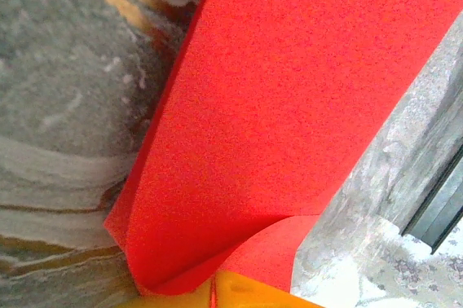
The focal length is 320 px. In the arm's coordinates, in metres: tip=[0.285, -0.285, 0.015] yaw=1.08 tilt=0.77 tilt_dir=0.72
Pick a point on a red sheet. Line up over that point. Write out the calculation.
Red sheet: at (295, 65)
Going straight down, the gripper lands at: (205, 282)
Error right in the image: about 0.027 m
Error up in the image: about 0.058 m
Image right, in the arm's axes = (cos(yaw), sin(yaw)) = (cos(1.08), sin(1.08)) = (0.471, 0.882)
Image up, in the arm's axes = (-sin(yaw), cos(yaw)) = (-0.882, 0.471)
Move = error right * image right + error up * image up = 0.027 * (0.471, 0.882) + 0.058 * (-0.882, 0.471) = (-0.038, 0.051) m
New position = tip + move = (0.285, -0.285) + (-0.038, 0.051) = (0.247, -0.234) m
Distance to move = sqrt((-0.038)^2 + 0.051^2) = 0.064 m
Already lined up (within 0.02 m)? 0.064 >= 0.02, so no
